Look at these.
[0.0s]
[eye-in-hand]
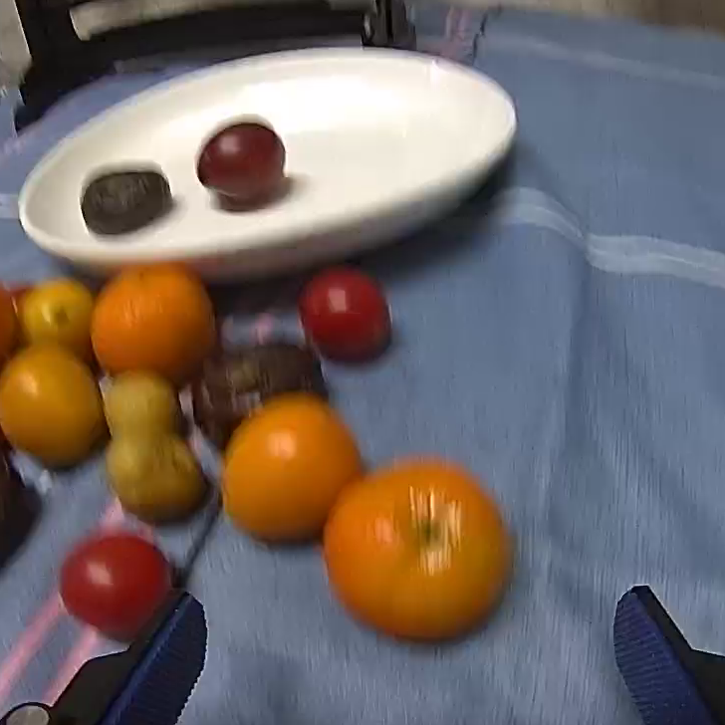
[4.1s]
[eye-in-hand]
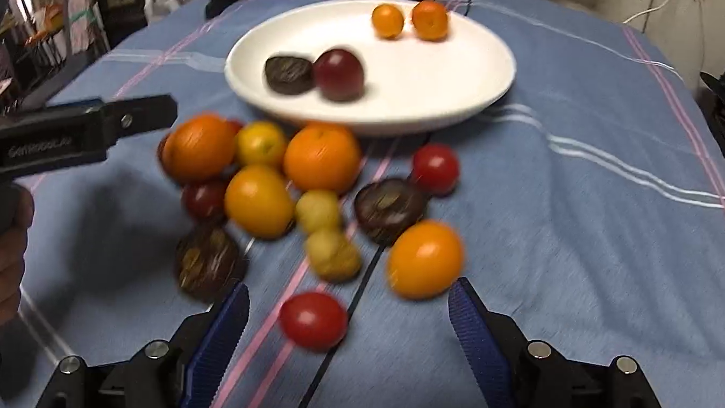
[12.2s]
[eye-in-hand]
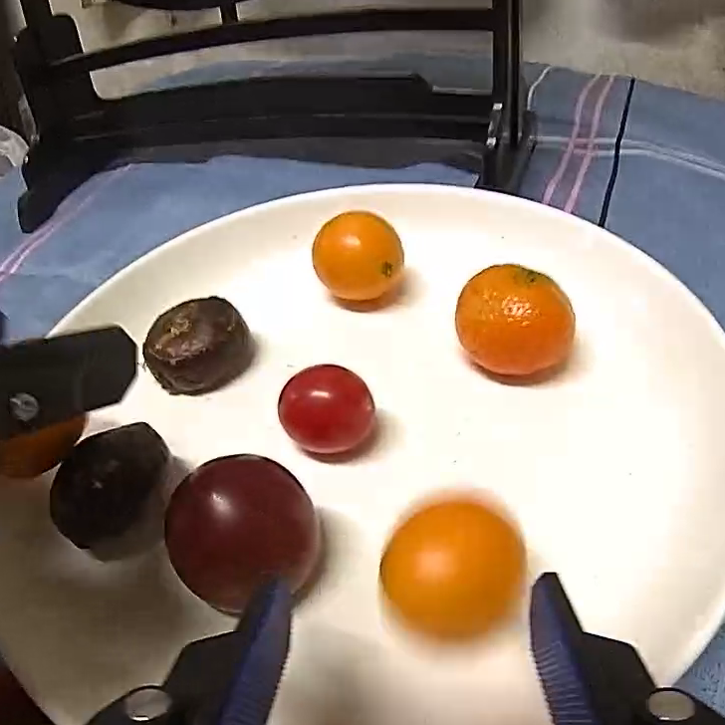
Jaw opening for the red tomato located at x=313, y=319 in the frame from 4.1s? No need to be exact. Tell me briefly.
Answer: 31 millimeters or so.
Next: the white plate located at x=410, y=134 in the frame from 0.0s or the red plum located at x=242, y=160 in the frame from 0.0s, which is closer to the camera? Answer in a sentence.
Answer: That would be the red plum.
